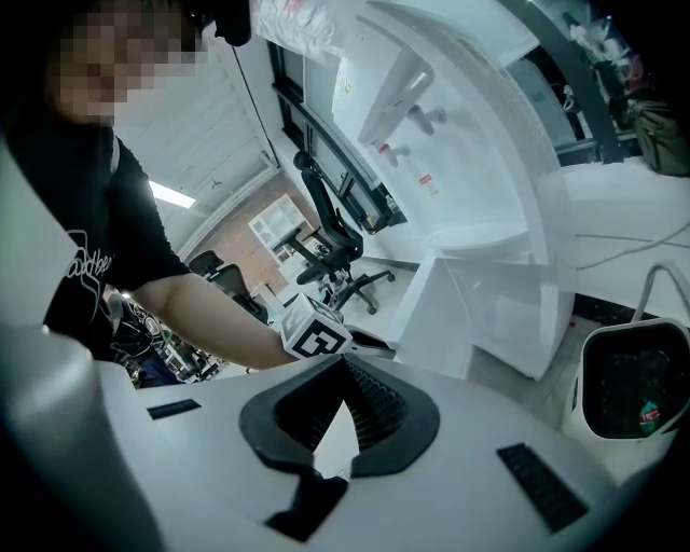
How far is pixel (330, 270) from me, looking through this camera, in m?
Estimated at 1.136 meters.
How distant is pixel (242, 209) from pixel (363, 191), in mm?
It's about 2911 millimeters.
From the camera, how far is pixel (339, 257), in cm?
Maybe 114.0 centimeters.
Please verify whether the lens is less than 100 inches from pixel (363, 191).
yep
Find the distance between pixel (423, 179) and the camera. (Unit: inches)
Around 11.4 inches.
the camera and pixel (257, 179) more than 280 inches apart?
nope
